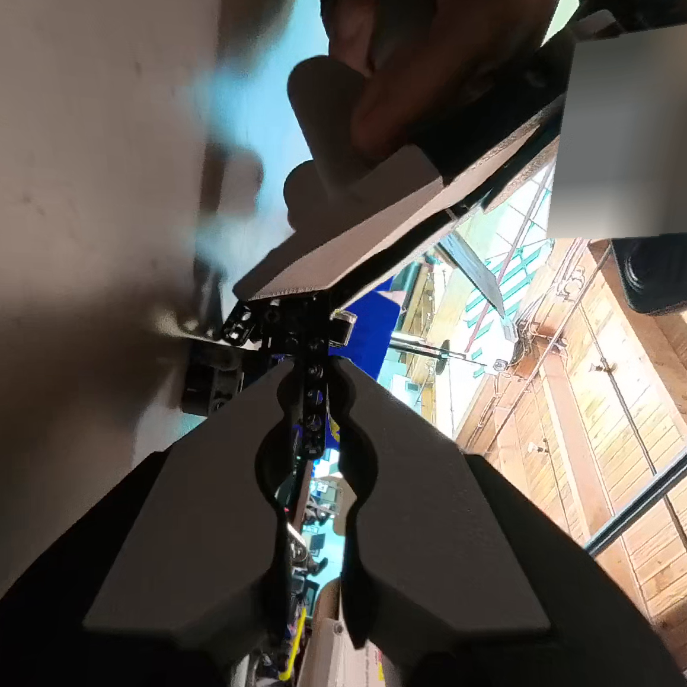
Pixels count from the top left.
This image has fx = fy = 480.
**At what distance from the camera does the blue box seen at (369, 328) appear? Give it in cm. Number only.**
58.0

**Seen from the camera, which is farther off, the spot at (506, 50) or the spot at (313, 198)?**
spot at (313, 198)

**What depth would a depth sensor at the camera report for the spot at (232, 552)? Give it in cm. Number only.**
6.9

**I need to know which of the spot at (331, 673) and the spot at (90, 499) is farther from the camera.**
spot at (331, 673)

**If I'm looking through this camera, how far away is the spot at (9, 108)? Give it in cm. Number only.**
5.8

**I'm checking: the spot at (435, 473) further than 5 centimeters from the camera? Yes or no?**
Yes

